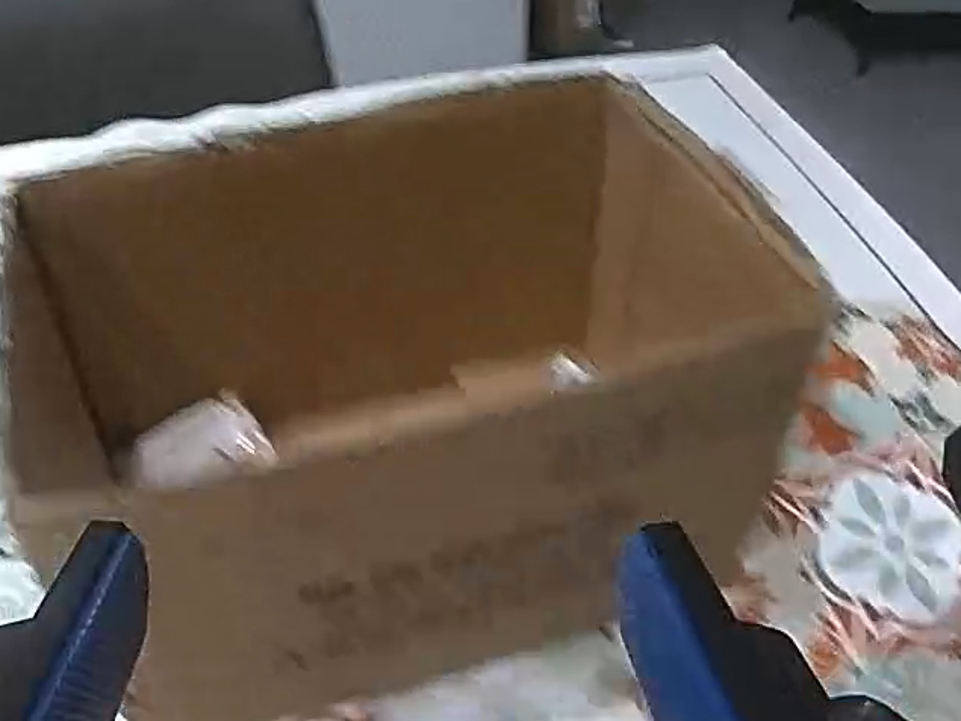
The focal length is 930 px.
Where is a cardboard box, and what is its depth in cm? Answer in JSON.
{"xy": [439, 514], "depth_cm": 24.5}
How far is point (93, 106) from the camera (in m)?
0.664
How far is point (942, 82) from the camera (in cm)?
213.9
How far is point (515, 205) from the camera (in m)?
0.376
